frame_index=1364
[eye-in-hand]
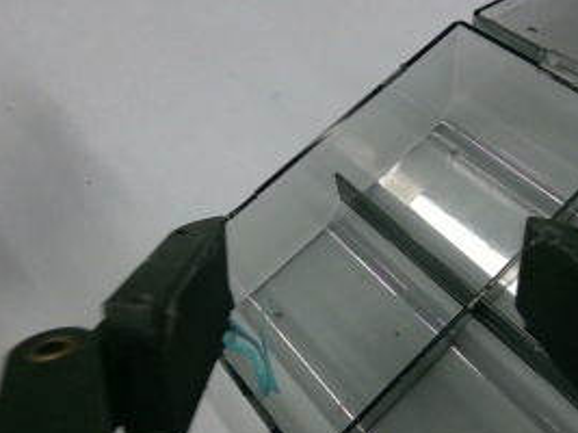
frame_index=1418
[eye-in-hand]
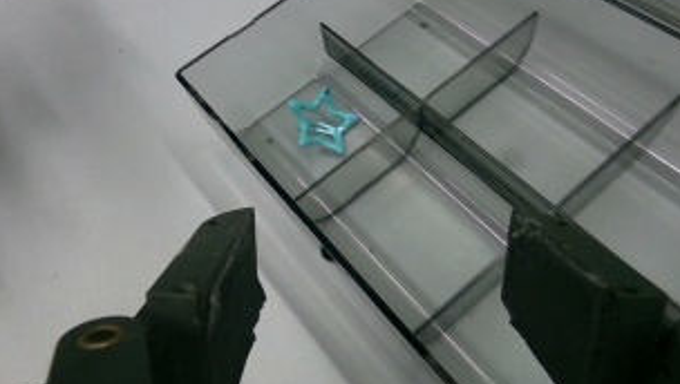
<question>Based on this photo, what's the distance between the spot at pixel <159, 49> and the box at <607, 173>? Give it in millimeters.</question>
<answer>213</answer>
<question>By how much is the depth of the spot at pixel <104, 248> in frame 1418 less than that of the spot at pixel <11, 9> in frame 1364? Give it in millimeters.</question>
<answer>99</answer>
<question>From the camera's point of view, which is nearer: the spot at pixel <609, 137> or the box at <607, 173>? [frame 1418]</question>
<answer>box at <607, 173></answer>
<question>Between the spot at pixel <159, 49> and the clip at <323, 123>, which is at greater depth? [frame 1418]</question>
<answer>spot at pixel <159, 49></answer>
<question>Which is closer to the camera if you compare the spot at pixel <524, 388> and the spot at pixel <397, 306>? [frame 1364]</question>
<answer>spot at pixel <524, 388></answer>
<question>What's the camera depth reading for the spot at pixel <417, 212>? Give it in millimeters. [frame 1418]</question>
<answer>179</answer>
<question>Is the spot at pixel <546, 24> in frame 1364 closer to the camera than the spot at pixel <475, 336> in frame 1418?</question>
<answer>No.</answer>
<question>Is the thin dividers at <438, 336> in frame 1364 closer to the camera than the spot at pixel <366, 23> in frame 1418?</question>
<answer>Yes.</answer>
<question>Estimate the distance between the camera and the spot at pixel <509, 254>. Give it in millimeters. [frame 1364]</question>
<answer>152</answer>
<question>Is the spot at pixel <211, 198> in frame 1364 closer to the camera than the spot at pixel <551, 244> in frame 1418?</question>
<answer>No.</answer>
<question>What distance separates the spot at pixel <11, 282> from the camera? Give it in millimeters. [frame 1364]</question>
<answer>205</answer>
